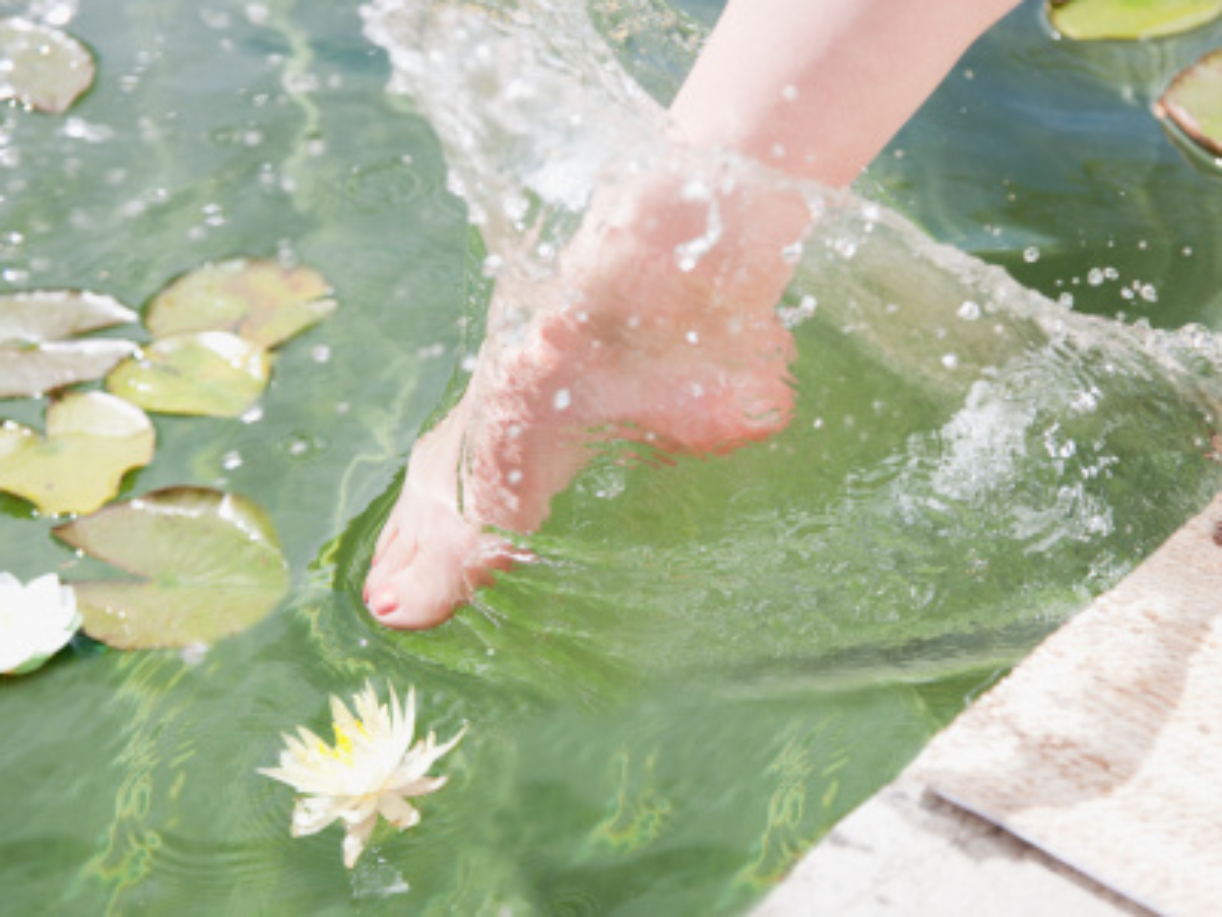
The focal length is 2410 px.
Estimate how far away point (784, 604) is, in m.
1.213
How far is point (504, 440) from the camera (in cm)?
118.5
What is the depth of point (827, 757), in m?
1.141
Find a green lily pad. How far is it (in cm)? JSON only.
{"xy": [13, 345], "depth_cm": 132.4}
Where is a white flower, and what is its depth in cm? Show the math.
Location: (361, 769)
Opposite edges: (291, 824), (464, 729)
Apparent size = sqrt((464 - 291)^2 + (824 - 729)^2) = 197 px
Actual size ≈ 9.0 cm
Distance = focal length * actual size / apparent size = 2410 * 9.0 / 197 = 110.1 cm
